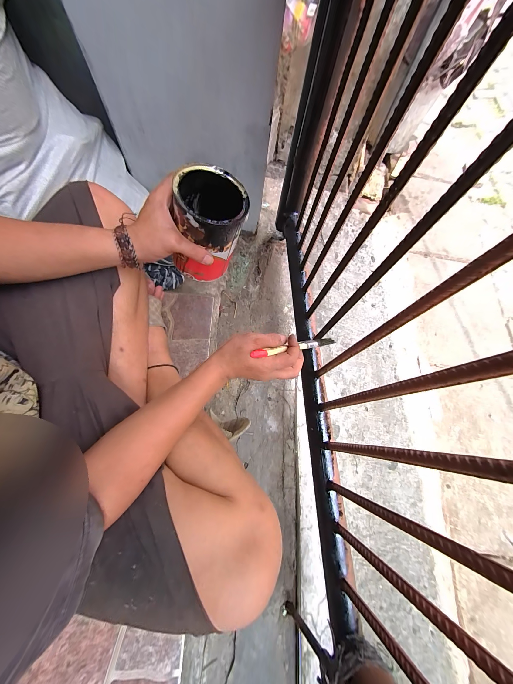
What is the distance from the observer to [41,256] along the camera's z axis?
28.0 centimetres

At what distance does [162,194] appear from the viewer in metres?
0.307

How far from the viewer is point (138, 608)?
0.227 metres

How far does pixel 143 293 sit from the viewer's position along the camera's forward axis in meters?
0.409

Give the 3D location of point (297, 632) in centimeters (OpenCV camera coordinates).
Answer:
(7.4, 53.0, 42.1)

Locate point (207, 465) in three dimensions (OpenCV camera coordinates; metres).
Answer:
(-0.064, 0.162, 0.303)

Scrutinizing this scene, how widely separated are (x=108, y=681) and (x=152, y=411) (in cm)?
43.6

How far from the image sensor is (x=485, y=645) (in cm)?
62.1

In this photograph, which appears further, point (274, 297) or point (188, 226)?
point (274, 297)

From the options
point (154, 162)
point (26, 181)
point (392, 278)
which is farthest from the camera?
point (392, 278)

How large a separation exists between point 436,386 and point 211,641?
0.585m

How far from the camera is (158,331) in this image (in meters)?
0.472

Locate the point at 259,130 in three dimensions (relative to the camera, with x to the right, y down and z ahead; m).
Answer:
(0.006, -0.473, 0.516)

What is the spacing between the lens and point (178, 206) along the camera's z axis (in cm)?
28.8

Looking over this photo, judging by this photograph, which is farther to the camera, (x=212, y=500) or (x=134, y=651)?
(x=134, y=651)

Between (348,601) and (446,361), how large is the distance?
1.004 meters

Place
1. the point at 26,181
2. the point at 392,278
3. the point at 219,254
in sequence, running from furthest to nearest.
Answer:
the point at 392,278 → the point at 26,181 → the point at 219,254

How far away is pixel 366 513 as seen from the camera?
0.576 metres

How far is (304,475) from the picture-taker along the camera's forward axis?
20.37 inches

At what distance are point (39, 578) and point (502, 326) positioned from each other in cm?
171.4

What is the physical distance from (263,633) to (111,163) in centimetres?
101.3
